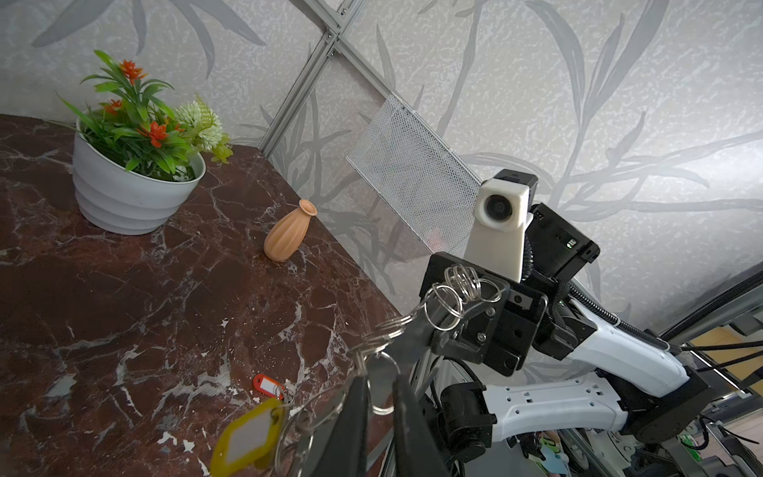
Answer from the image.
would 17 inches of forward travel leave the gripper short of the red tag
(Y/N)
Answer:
N
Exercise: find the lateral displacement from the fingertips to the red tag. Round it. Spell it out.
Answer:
six inches left
